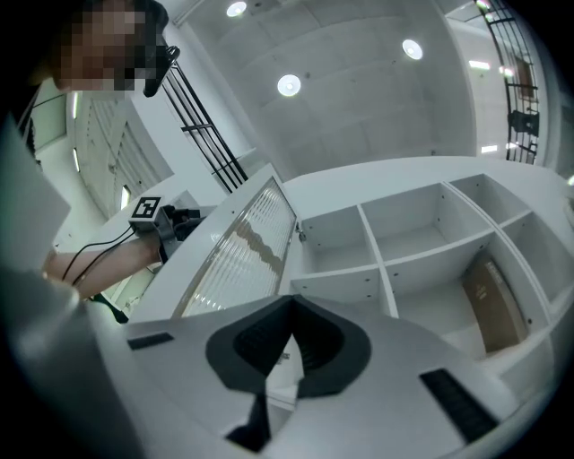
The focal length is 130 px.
farther one between point (350,246) and point (332,169): point (332,169)
point (236,143) vs point (365,148) closest: point (236,143)
farther from camera (point (376,128) vs point (225,160)): point (376,128)
